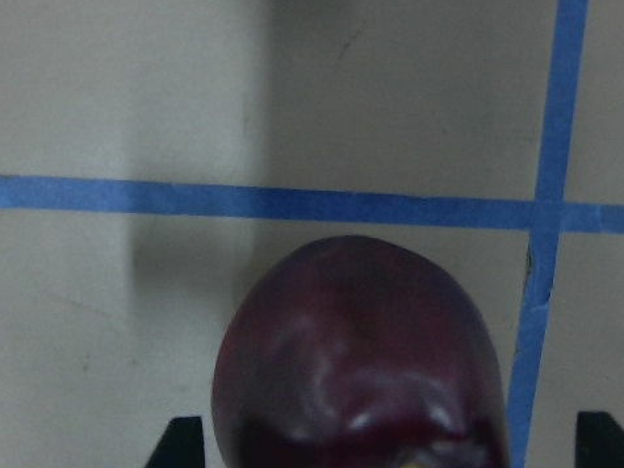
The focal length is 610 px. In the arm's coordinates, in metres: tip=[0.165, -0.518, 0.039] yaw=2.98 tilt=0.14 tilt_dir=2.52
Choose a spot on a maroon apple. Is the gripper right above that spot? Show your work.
Maroon apple: at (359, 406)
Where the gripper would land: (385, 427)
Error right in the picture ~ -0.012 m
Error up in the picture ~ 0.023 m
Picture right, in the arm's axes = (cos(yaw), sin(yaw)) = (cos(2.98), sin(2.98)) = (-0.987, 0.161)
Picture up, in the arm's axes = (-sin(yaw), cos(yaw)) = (-0.161, -0.987)
Move = error right * picture right + error up * picture up = -0.012 * (-0.987, 0.161) + 0.023 * (-0.161, -0.987) = (0.008, -0.025) m
Target = tip + move = (0.165, -0.518) + (0.008, -0.025) = (0.173, -0.543) m
Distance to move = sqrt(0.008**2 + (-0.025)**2) = 0.026 m
Lined up (within 0.02 m)? 0.026 >= 0.02, so no
